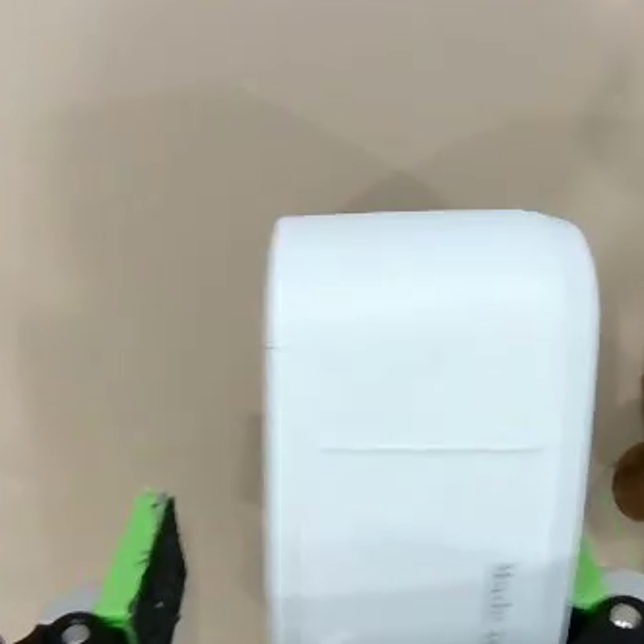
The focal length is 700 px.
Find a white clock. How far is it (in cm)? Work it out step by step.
Position in the image: (429, 474)
Opposite edges: (265, 489), (582, 511)
Size in the image = sqrt((582 - 265)^2 + (511 - 489)^2) = 318 px
Real size ≈ 4.7 cm
Depth = focal length * real size / size in the image = 700 * 4.7 / 318 = 10.3 cm
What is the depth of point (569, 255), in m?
0.097
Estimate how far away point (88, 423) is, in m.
0.170
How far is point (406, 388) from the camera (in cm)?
9.5
